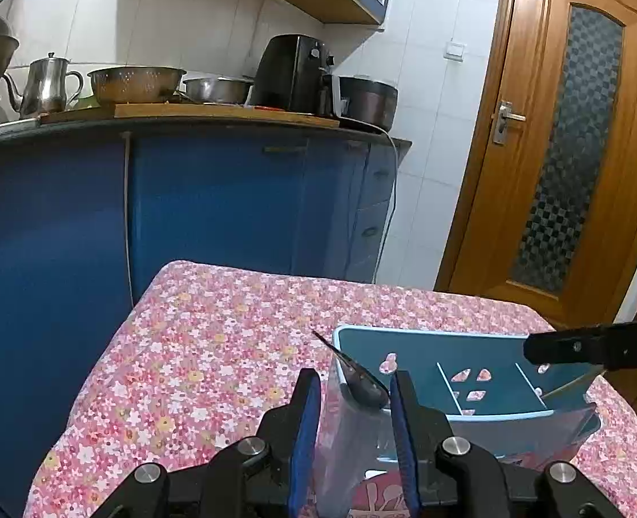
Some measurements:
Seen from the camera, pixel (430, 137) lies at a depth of 139 centimeters.
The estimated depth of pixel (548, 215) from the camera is 120 centimeters.
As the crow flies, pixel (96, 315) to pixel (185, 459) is 33 centimeters.
